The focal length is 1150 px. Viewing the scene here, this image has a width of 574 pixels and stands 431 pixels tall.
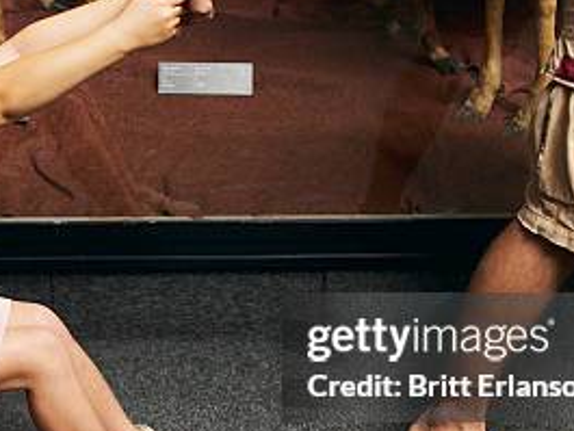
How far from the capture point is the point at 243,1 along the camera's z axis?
8.00 ft

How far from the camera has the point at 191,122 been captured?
2458 mm

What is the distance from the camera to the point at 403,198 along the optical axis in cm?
258

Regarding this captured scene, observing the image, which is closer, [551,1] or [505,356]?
[505,356]

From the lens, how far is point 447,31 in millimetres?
2571

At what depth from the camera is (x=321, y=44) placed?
2492mm

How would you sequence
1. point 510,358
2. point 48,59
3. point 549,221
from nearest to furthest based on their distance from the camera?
point 48,59 → point 549,221 → point 510,358

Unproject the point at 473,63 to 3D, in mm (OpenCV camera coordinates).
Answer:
(409, -336, 2599)

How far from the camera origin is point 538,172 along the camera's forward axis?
6.35 ft

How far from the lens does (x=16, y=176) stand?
2445mm

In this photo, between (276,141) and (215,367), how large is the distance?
0.51 m

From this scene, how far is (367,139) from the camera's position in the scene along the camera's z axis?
2574mm

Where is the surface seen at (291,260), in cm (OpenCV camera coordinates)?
(1, 10, 255)

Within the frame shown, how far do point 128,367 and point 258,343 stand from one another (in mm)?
306

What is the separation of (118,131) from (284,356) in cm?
62

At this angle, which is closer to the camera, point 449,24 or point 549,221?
point 549,221

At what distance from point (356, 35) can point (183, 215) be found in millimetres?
540

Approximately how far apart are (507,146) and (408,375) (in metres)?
0.56

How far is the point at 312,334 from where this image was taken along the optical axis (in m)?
2.61

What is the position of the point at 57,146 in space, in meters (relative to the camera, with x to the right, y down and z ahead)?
(-0.50, -0.15, 2.46)

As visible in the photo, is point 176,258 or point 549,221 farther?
point 176,258

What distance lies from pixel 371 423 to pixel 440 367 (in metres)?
0.20

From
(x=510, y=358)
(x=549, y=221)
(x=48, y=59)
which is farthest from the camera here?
(x=510, y=358)
